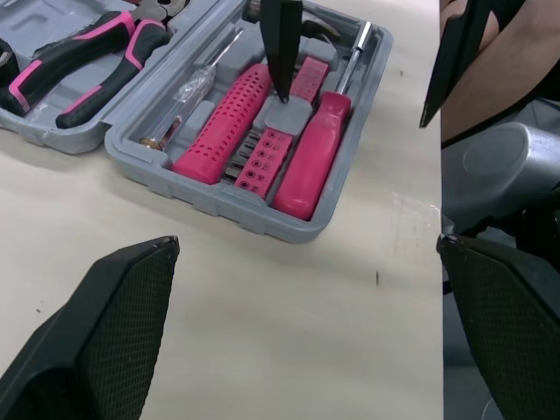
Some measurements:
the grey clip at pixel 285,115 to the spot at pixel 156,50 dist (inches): 4
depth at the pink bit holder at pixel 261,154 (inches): 8
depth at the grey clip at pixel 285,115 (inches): 8
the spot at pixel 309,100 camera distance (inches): 9
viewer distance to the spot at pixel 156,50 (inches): 9
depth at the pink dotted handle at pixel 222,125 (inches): 8
